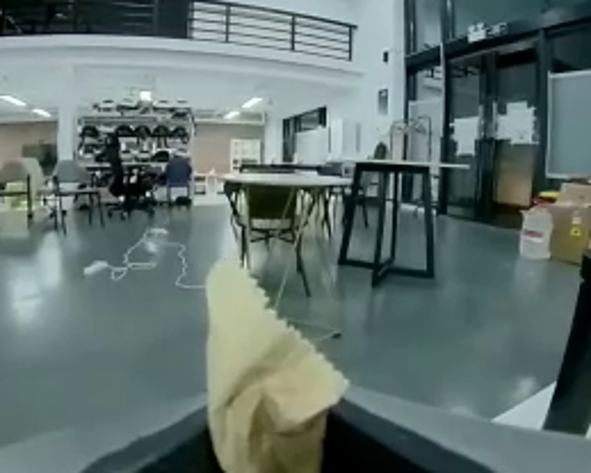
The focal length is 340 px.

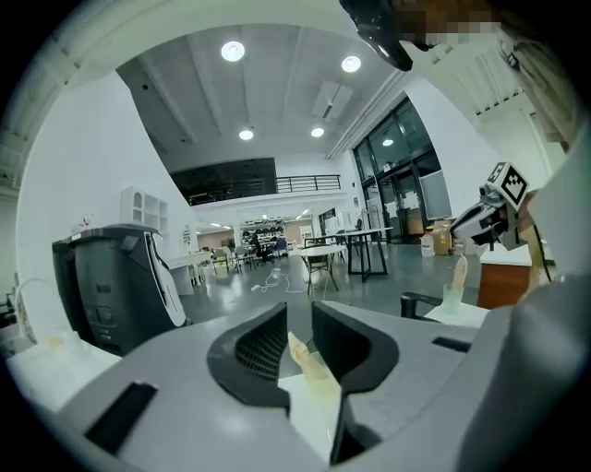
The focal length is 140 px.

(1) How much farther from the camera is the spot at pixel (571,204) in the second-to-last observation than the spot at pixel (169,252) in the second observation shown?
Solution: 0.50 m
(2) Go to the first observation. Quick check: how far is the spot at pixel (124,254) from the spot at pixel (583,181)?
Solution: about 4.45 m
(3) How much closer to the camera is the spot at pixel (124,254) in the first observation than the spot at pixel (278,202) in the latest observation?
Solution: 3.46 m
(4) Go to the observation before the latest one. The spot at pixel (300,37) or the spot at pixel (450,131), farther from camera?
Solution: the spot at pixel (300,37)
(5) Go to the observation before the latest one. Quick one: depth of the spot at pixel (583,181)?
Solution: about 2.99 m
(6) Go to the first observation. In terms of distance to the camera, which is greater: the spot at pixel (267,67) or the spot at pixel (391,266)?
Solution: the spot at pixel (267,67)
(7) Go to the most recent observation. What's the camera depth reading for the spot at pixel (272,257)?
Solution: about 5.75 m
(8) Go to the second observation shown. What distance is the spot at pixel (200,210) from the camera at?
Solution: about 5.33 m
